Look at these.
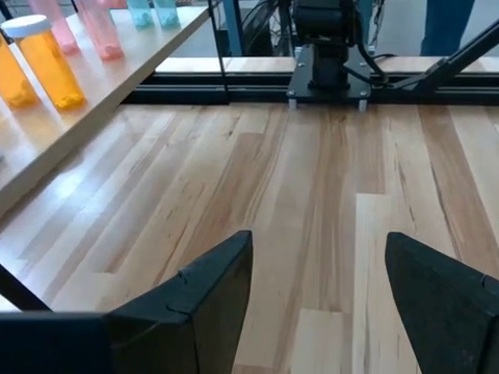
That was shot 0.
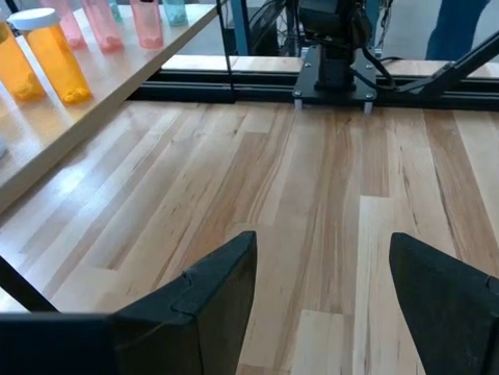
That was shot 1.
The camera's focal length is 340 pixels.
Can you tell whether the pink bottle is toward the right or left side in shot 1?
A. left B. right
A.
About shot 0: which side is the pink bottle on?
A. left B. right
A.
